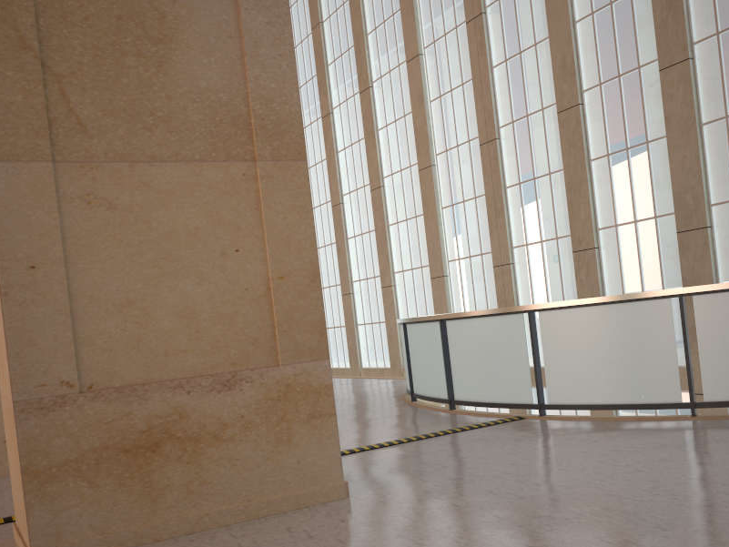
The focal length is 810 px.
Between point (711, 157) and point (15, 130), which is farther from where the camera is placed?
point (711, 157)

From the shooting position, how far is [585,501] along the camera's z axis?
6922mm

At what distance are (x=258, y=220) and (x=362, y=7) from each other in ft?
73.9

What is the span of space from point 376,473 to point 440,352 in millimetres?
5609

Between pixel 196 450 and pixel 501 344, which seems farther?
pixel 501 344

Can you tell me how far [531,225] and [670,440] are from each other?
12922mm

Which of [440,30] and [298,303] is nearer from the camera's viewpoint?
[298,303]

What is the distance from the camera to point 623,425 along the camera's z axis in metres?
10.7

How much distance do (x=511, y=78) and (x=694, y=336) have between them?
29.1ft

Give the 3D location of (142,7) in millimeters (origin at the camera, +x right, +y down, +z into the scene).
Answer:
(-2098, -2504, 7864)

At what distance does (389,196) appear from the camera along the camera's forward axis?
2830 cm

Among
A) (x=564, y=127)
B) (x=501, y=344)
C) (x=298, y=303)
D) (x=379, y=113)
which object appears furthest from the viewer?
(x=379, y=113)

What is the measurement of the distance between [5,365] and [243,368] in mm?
2137

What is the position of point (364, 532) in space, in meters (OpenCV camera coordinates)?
(0.00, 2.22, 6.75)

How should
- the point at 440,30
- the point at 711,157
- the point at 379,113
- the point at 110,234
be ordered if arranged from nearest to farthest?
the point at 110,234 < the point at 711,157 < the point at 440,30 < the point at 379,113

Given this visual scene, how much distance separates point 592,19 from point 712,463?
14.0 m

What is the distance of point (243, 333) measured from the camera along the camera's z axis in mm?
7967

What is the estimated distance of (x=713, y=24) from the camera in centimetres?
1643

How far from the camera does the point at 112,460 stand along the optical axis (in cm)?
723

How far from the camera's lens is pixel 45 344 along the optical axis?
709 centimetres

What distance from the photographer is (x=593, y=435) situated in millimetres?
10228

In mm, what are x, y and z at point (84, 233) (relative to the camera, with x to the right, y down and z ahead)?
(-2530, -357, 7379)

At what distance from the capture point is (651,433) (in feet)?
32.4
